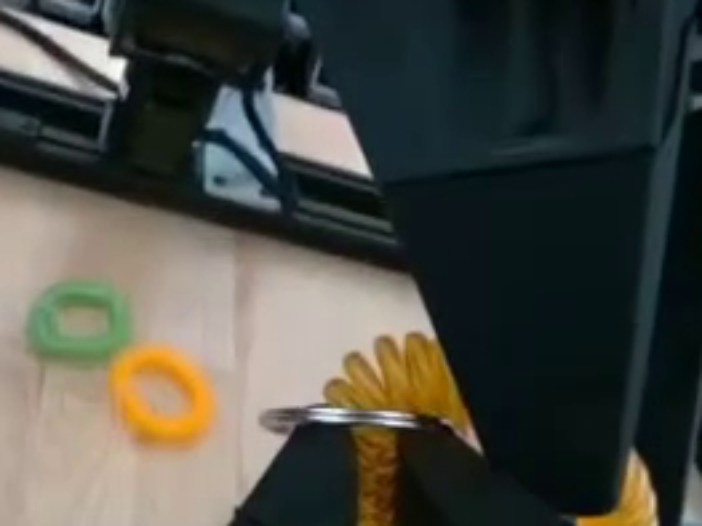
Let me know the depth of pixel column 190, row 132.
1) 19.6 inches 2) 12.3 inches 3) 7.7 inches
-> 1)
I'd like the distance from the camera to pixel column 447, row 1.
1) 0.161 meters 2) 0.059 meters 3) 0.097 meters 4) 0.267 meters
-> 3)
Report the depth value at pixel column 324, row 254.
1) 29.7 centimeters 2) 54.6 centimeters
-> 2)
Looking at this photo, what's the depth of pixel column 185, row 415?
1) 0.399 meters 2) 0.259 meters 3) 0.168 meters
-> 1)
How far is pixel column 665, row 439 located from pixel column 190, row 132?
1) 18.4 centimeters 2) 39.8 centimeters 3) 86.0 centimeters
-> 2)
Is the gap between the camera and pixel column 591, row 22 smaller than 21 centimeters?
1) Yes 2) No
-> 1)
